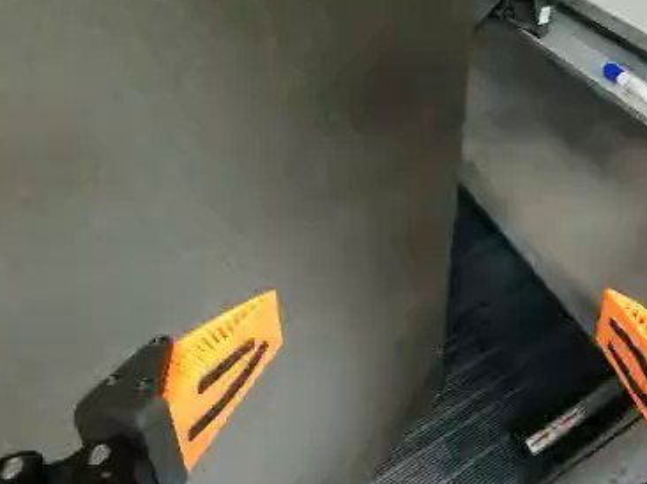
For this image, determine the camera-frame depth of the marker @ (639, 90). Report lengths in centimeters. ~47.5 cm
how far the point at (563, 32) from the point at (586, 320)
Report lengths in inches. ~26.7 in
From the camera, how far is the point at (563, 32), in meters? ~0.594 m
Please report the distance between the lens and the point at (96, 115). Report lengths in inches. ~7.1 in
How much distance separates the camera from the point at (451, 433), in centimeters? ~91.9 cm
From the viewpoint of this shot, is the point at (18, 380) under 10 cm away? nope
